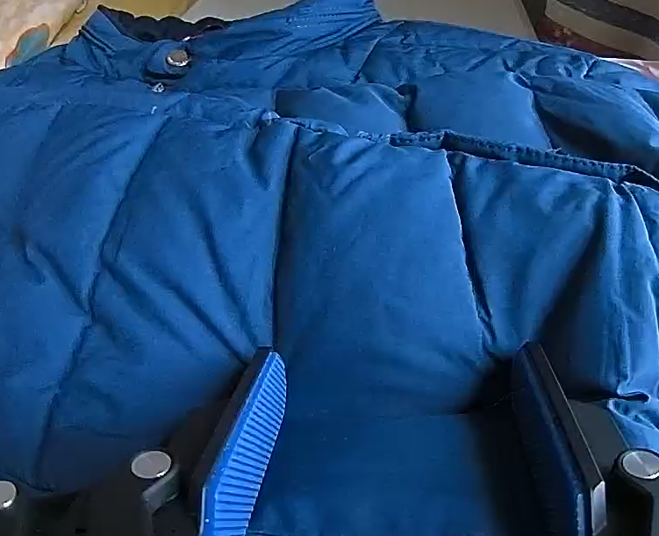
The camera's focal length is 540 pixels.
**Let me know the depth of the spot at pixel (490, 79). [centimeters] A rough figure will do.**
19 cm.

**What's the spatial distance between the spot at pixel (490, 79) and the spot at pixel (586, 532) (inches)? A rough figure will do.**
7 in.

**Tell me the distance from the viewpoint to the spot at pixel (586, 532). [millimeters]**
65 mm.

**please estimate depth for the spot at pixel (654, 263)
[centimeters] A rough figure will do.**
11 cm.

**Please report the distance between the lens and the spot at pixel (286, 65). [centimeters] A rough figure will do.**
24 cm.

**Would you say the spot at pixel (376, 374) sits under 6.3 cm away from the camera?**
No.

